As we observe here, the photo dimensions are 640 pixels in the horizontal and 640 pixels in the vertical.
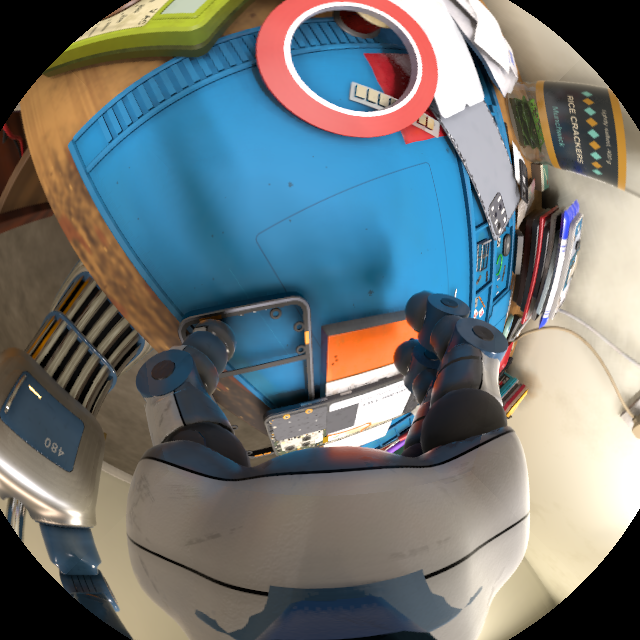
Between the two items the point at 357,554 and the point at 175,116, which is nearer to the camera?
the point at 357,554

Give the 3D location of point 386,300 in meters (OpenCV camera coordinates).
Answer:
(0.047, -0.014, 0.153)

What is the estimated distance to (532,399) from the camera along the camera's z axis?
13.83 inches

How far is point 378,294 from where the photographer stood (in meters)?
0.148

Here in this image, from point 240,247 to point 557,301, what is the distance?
33.8 centimetres

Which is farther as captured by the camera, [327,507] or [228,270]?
[228,270]

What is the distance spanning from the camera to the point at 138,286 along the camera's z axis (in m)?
0.093

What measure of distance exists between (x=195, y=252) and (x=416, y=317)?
11.1 cm

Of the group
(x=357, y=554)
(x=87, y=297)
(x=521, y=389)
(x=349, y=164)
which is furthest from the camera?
(x=87, y=297)

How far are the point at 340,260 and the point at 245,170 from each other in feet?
0.234

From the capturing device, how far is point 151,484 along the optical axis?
0.026 metres

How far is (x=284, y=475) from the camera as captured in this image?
1.16 inches

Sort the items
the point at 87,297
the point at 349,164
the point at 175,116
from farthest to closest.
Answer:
the point at 87,297 → the point at 349,164 → the point at 175,116

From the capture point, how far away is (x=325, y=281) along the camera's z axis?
129 millimetres

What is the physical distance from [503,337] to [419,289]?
0.099m

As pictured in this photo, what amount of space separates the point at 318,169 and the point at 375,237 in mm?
52

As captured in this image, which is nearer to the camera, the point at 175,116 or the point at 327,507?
the point at 327,507

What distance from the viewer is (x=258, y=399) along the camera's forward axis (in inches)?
6.47

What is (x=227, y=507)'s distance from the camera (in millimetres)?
25

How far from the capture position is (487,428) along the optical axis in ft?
0.120

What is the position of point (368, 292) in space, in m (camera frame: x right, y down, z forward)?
(0.032, -0.018, 0.144)

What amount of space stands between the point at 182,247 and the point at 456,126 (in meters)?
0.187

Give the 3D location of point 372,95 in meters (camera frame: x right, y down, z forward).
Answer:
(0.028, -0.118, 0.073)
